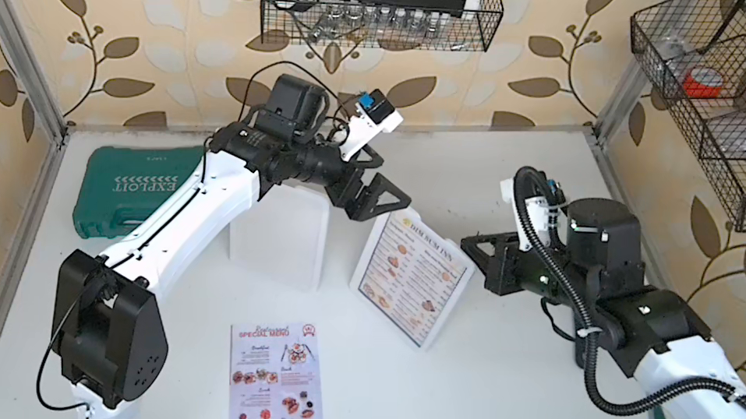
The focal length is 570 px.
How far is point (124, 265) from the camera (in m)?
0.510
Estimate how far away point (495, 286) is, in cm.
67.4
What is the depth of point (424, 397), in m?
0.884
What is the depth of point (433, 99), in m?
1.194
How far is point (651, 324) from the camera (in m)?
0.533
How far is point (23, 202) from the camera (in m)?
1.164
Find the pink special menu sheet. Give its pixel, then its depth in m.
(276, 389), 0.881 m
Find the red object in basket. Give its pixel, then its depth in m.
(701, 82), 0.819 m
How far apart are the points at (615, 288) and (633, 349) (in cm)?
6.8
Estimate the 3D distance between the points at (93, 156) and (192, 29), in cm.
31.4
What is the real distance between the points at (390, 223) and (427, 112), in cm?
42.3
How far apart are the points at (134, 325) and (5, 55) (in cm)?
81.1
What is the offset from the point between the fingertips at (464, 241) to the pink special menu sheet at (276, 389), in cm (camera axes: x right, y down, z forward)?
-25.7, 23.7, 10.6
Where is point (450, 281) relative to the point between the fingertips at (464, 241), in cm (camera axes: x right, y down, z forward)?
-0.8, 6.0, 3.6
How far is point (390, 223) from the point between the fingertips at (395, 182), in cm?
9.0
